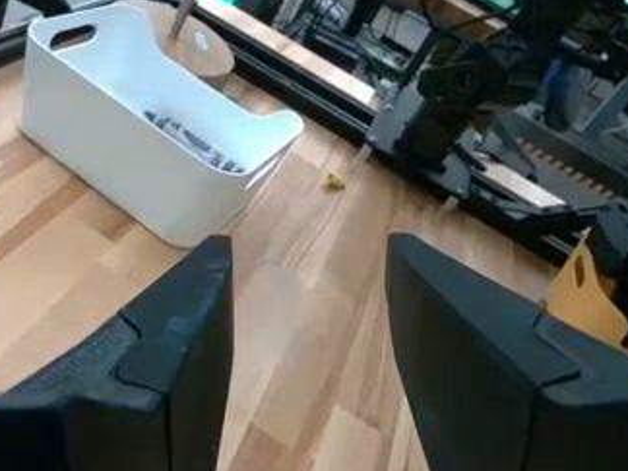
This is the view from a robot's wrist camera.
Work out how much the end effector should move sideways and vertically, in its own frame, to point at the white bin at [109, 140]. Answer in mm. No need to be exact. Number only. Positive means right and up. -115, -83
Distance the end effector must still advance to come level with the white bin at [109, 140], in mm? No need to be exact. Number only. 320
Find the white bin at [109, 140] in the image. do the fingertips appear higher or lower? lower
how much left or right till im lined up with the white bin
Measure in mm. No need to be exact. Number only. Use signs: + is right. -115
